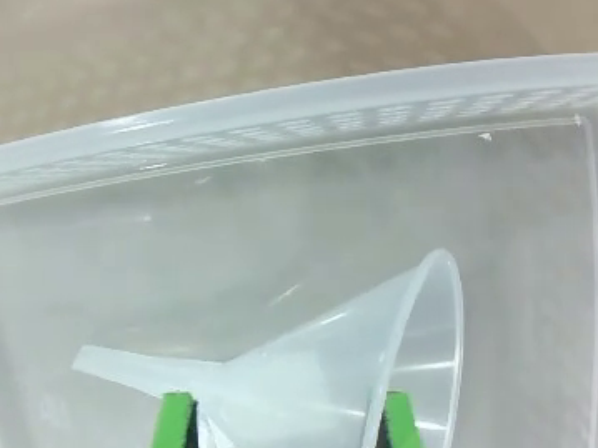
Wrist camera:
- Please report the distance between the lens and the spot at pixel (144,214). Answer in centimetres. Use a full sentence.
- The spot at pixel (144,214) has a depth from the camera of 21.4 centimetres.
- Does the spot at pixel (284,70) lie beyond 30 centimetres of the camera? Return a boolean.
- false
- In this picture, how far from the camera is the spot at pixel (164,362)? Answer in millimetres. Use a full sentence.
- The distance between the lens and the spot at pixel (164,362) is 221 millimetres.
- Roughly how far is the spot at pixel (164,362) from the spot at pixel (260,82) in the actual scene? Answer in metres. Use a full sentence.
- A straight line from the spot at pixel (164,362) to the spot at pixel (260,82) would be 0.110 metres long.
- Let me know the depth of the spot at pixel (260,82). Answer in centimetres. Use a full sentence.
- The spot at pixel (260,82) lies at roughly 20.2 centimetres from the camera.
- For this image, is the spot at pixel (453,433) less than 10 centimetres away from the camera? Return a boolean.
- false
